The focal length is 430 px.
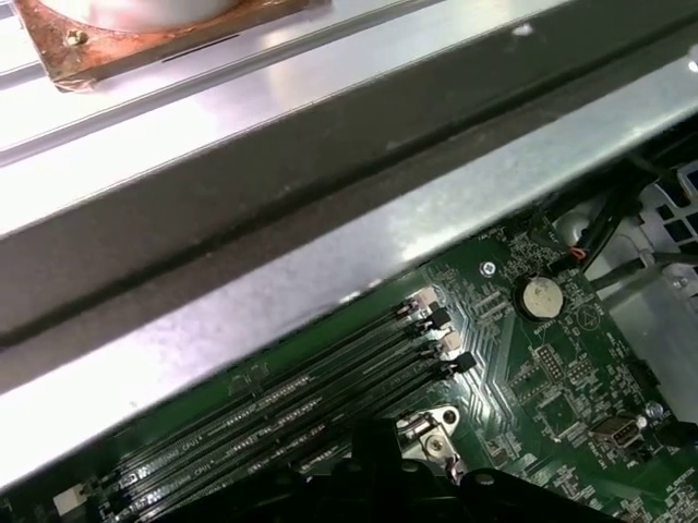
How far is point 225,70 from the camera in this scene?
0.778 ft

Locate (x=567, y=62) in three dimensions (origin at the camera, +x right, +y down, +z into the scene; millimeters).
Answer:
(25, -23, 49)

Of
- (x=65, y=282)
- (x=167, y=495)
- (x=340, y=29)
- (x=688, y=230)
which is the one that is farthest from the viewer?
(x=340, y=29)

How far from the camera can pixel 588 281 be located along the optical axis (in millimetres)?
213

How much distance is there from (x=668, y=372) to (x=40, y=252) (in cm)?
27.2

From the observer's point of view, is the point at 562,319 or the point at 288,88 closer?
the point at 562,319

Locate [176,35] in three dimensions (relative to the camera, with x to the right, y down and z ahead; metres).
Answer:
(-0.091, -0.124, 0.228)

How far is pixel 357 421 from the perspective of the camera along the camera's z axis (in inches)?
7.13

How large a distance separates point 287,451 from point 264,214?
158 mm

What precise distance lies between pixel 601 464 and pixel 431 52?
23.5cm

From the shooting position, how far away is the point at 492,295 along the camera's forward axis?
0.670 feet

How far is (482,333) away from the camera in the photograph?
0.20 metres

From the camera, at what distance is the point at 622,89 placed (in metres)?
0.05

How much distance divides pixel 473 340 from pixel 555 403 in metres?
0.05

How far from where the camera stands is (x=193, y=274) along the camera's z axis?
0.04 m

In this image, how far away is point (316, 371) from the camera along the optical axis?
0.602ft

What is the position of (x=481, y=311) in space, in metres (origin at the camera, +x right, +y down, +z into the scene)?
(0.063, 0.020, 0.202)

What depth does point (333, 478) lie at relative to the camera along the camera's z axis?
0.10 meters

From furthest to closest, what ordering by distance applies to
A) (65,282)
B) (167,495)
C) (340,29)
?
(340,29) > (167,495) > (65,282)

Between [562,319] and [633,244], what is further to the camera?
[633,244]

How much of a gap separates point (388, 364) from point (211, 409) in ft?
0.25

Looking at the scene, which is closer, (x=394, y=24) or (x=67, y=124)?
(x=67, y=124)

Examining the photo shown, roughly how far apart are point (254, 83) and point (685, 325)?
0.27 metres
